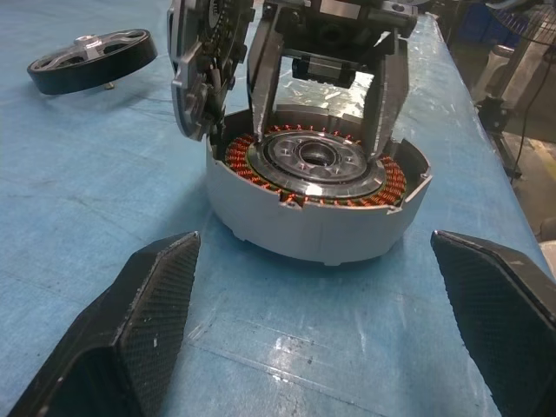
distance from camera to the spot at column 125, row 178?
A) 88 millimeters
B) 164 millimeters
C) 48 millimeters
B
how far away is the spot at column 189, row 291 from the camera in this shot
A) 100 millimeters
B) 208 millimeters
A
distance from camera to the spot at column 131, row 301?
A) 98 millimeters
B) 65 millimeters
B
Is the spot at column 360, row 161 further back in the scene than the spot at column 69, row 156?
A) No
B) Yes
A
